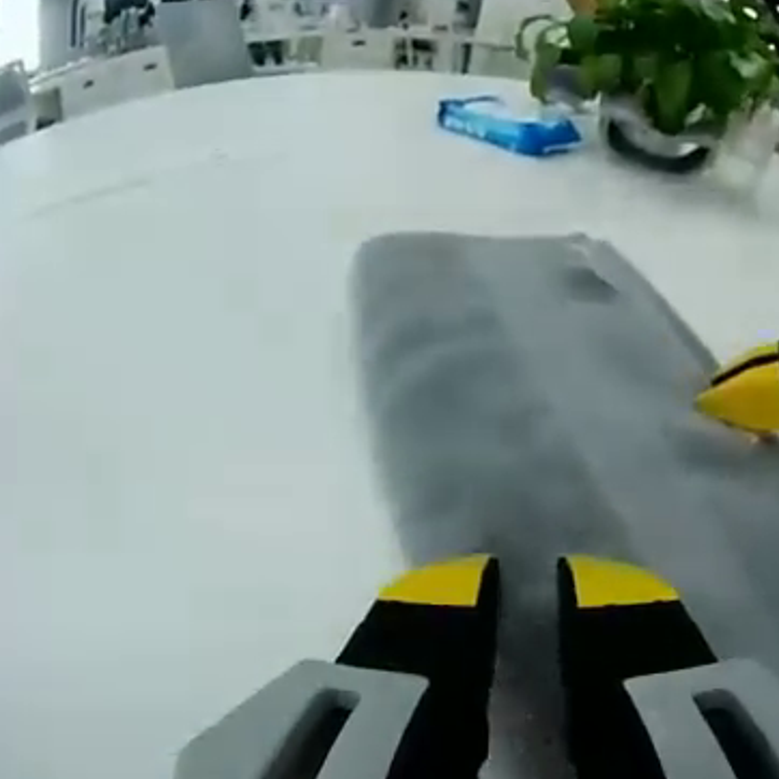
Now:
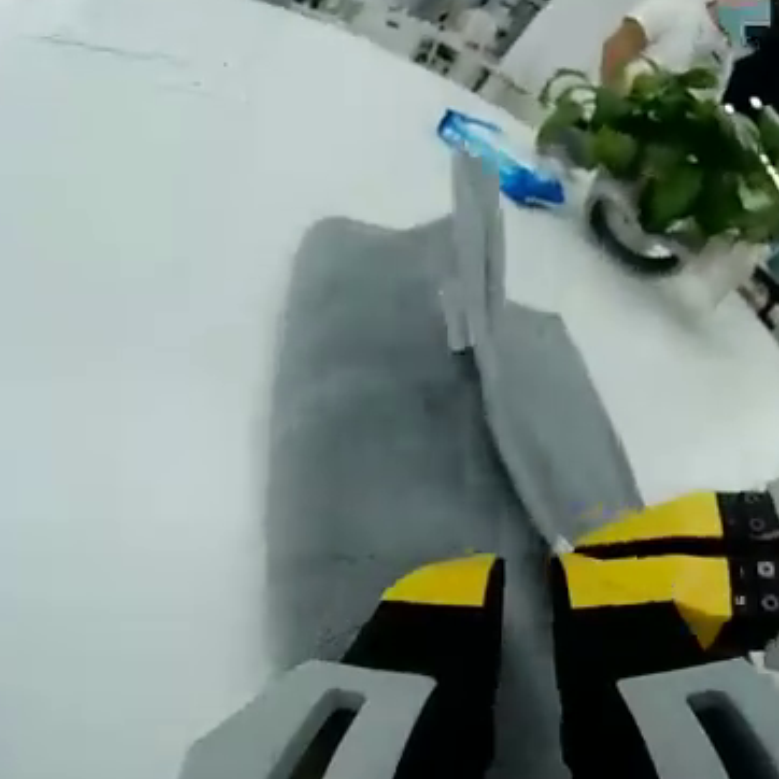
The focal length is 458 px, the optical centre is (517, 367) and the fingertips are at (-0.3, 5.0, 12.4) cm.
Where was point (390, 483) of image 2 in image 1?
[485, 430]
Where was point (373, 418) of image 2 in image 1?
[458, 380]
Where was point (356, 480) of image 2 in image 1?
[453, 435]
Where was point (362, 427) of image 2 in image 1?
[449, 390]
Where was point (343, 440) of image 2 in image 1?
[433, 406]
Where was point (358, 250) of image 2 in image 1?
[407, 253]
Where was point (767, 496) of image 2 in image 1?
out of view
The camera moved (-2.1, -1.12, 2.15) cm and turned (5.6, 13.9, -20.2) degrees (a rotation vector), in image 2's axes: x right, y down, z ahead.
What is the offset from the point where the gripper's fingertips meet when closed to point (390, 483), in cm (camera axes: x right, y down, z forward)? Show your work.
In image 1: (485, 430)
Lens distortion: too large to triangulate
Estimated depth ~ 14.2 cm
Right of the camera ~ -4.2 cm
Down from the camera ~ 3.8 cm
Offset = (right, down, depth) - fingertips = (-4.2, 3.8, 14.2) - (-0.3, 5.0, 12.4) = (-3.9, -1.2, 1.8) cm
Would closing now pinch that exact spot? no
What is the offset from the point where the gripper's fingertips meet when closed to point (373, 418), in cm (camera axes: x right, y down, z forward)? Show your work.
In image 1: (458, 380)
Lens distortion: too large to triangulate
Estimated depth ~ 15.4 cm
Right of the camera ~ -5.1 cm
Down from the camera ~ 1.8 cm
Offset = (right, down, depth) - fingertips = (-5.1, 1.8, 15.4) - (-0.3, 5.0, 12.4) = (-4.8, -3.2, 3.0) cm
Would closing now pinch that exact spot? no
